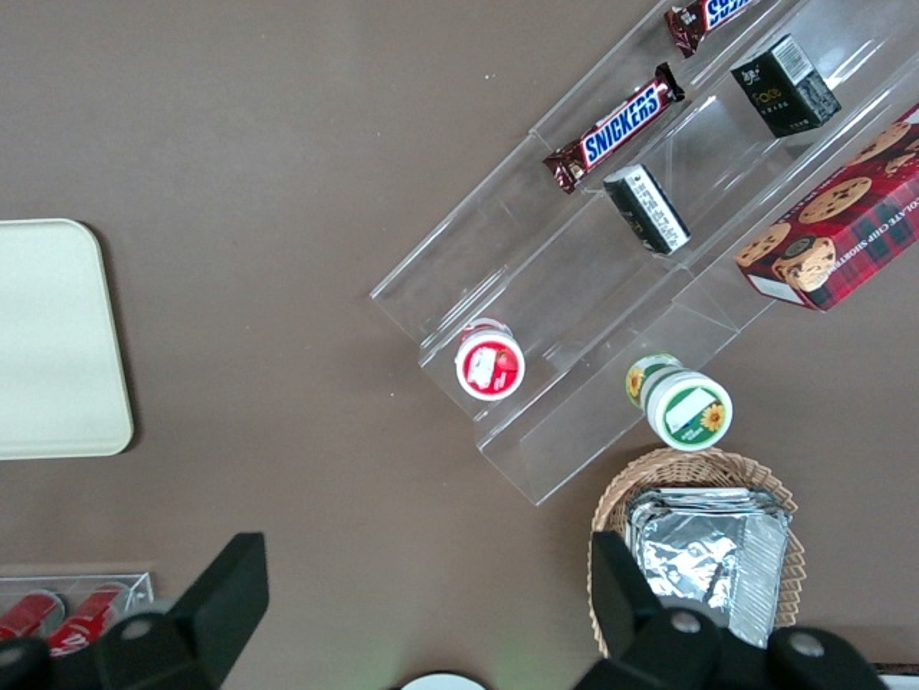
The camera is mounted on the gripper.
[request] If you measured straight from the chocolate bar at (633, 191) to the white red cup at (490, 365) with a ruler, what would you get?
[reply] around 15.9 centimetres
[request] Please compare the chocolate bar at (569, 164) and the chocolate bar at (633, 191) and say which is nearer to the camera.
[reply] the chocolate bar at (633, 191)
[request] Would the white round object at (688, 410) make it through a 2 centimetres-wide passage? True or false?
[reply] false
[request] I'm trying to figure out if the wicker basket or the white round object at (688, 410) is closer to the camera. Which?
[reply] the white round object
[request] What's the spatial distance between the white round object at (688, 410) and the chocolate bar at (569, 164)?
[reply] around 23.3 centimetres
